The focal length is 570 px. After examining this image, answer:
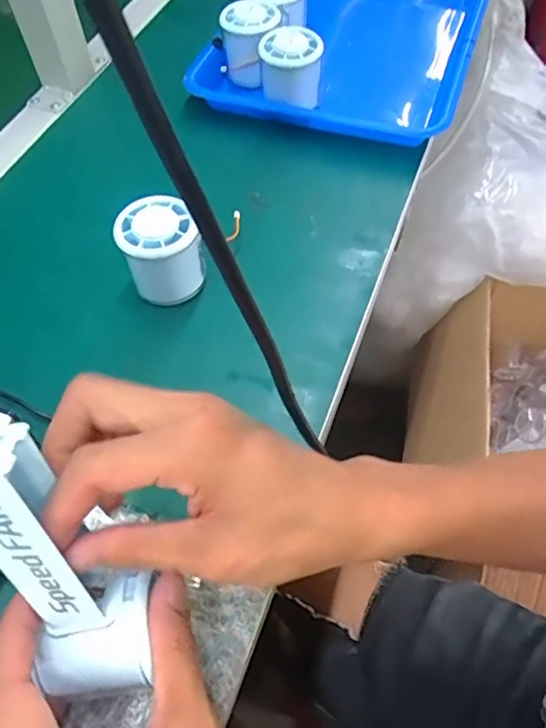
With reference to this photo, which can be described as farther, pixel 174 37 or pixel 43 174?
pixel 174 37

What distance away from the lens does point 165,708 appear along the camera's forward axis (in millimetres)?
233

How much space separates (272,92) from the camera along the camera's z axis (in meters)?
0.527

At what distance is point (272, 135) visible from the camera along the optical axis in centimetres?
52.3

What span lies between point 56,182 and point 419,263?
50.9 cm

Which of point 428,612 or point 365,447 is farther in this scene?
point 365,447

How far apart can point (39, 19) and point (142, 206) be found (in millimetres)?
257

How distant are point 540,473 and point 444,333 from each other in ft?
1.917

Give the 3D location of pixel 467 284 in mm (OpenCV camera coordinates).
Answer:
(275, -112, 800)

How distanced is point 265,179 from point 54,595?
369mm

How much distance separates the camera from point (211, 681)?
0.283 metres

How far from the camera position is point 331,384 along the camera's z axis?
1.242 feet

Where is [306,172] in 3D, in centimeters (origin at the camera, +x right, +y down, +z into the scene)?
(2.9, -16.8, 49.7)

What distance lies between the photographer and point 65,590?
9.27 inches

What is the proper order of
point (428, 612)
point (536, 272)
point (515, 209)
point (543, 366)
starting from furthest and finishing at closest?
1. point (543, 366)
2. point (536, 272)
3. point (515, 209)
4. point (428, 612)

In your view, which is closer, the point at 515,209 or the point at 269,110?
the point at 269,110

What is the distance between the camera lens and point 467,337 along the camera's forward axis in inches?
33.96

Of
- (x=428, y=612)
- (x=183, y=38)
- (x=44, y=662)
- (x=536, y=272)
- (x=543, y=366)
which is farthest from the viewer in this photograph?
(x=543, y=366)

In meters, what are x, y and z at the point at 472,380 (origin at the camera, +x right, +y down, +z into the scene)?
(0.308, 0.025, 0.875)

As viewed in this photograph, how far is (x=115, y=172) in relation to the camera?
51.9 centimetres

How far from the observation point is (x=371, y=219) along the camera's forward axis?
463mm

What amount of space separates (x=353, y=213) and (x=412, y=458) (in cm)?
56.1

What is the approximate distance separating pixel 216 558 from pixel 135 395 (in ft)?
0.245
